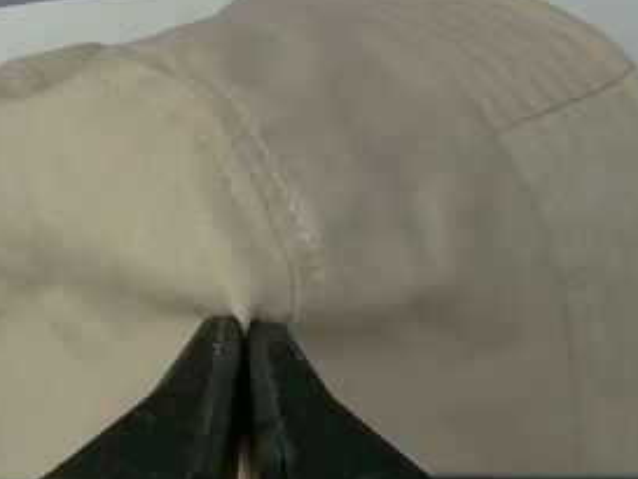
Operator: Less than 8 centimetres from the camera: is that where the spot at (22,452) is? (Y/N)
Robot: N
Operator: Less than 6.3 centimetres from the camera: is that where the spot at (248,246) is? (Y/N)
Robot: N
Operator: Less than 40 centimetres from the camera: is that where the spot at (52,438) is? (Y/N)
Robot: Y
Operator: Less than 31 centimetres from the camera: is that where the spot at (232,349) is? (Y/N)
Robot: Y
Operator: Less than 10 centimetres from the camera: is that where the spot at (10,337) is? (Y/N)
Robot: N
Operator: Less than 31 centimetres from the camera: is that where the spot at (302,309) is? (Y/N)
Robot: Y
